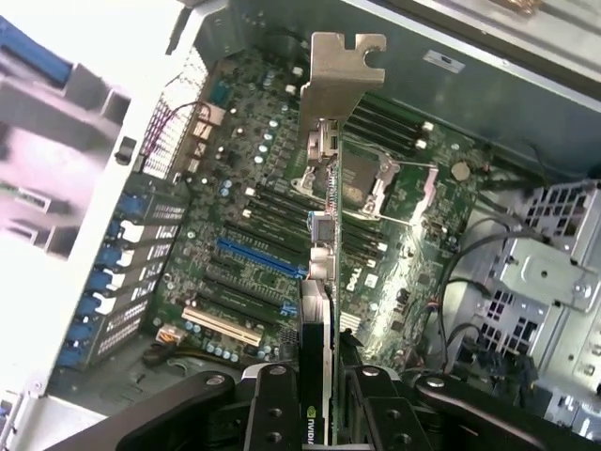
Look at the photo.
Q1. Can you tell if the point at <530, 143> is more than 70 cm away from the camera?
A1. no

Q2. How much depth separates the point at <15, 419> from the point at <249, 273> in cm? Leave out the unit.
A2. 14.8

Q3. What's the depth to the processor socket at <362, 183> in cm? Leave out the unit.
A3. 39.5

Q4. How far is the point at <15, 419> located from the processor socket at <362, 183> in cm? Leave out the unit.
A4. 34.7

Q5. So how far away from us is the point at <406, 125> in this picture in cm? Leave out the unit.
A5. 39.4

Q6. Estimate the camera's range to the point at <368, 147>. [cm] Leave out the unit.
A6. 39.5

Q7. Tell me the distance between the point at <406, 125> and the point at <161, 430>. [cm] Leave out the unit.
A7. 37.9

